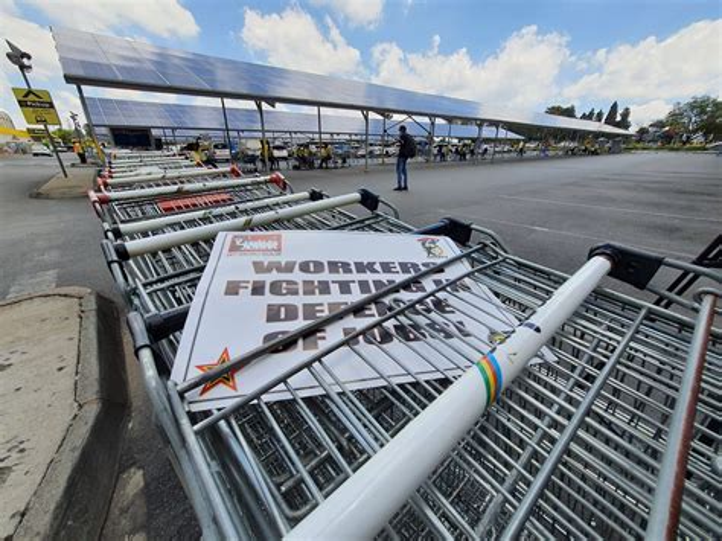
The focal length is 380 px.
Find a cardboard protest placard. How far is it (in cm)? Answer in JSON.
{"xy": [319, 288], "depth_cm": 63.1}
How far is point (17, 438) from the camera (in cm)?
83.2
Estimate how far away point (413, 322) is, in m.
0.579
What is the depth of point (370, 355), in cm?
52.9
